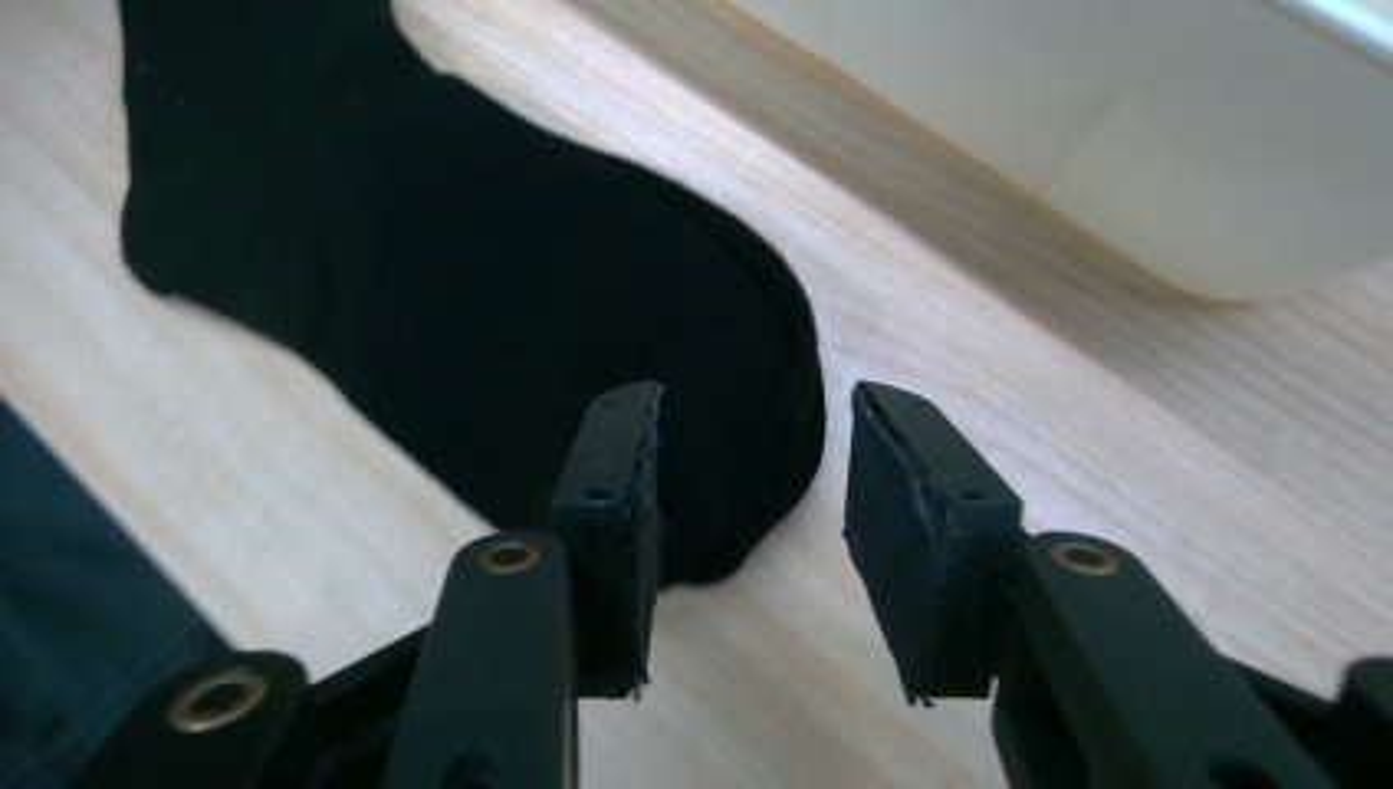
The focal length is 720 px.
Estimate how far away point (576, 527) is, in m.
0.072
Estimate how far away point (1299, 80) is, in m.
0.091
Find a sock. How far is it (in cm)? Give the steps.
Position in the image: (491, 274)
Edge pixels: (361, 409), (537, 128)
Size in the image = sqrt((537 - 361)^2 + (409 - 128)^2) = 332 px
Physical size ≈ 8.2 cm
Distance = focal length * physical size / size in the image = 720 * 8.2 / 332 = 17.8 cm
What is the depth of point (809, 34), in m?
0.164
